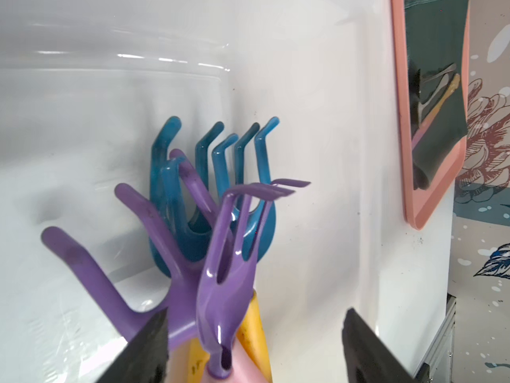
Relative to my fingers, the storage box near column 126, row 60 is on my left.
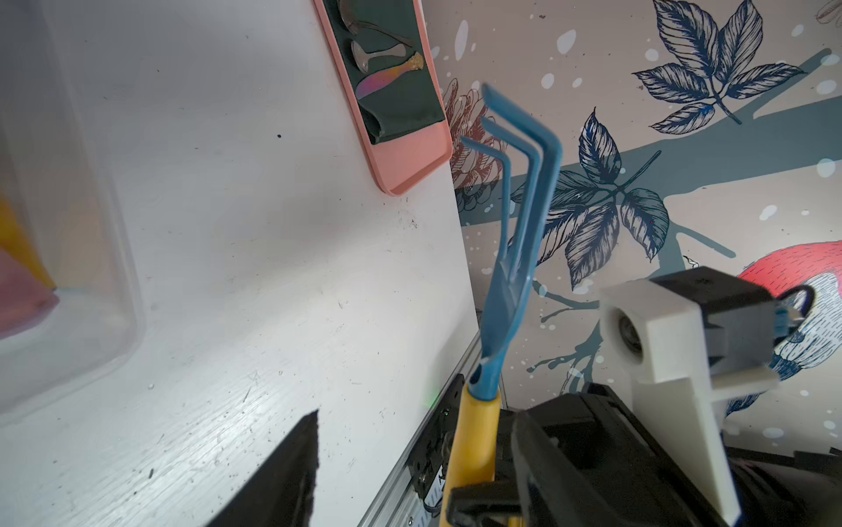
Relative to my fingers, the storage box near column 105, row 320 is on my left.
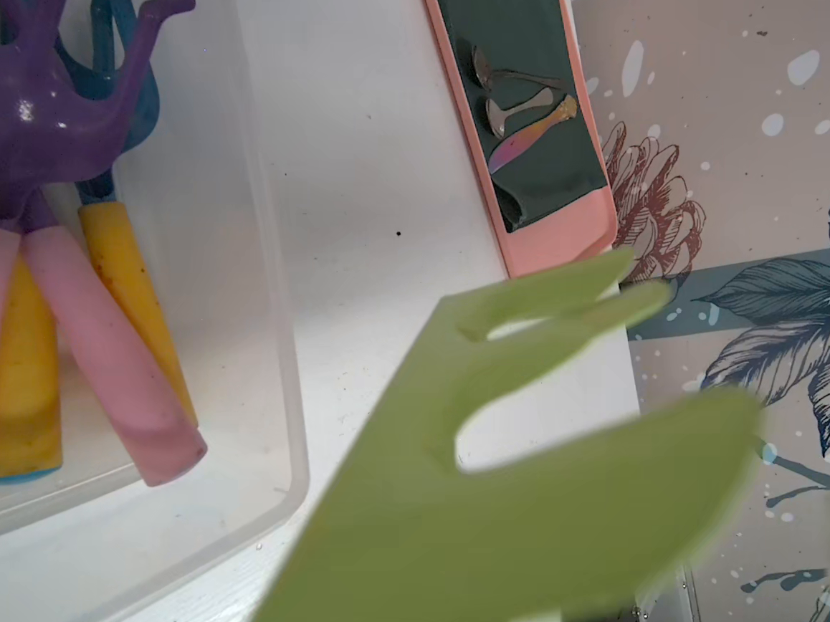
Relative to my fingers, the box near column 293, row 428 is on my left.
